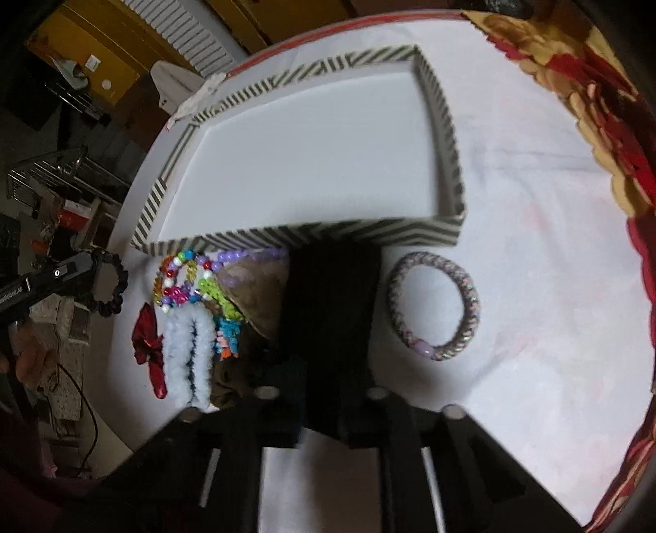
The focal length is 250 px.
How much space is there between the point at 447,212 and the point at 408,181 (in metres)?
0.038

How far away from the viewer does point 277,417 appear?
6.9 cm

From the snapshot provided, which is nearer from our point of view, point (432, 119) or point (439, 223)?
point (439, 223)

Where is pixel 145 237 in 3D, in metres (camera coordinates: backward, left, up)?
(-0.255, 0.212, 0.053)

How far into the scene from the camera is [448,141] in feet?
0.418

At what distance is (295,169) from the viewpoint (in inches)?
8.08

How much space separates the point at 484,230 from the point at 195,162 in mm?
345

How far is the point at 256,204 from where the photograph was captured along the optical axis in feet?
0.694

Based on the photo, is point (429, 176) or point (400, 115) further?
point (400, 115)

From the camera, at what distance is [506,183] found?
129mm

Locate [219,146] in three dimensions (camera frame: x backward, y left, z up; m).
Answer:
(-0.279, 0.129, 0.176)

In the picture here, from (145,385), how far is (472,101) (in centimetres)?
44.7

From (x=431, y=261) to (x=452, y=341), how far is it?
4.8 centimetres

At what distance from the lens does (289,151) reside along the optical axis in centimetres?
21.7

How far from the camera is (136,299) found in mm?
264

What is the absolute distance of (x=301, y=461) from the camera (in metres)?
0.134

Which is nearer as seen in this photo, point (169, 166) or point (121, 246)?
point (169, 166)
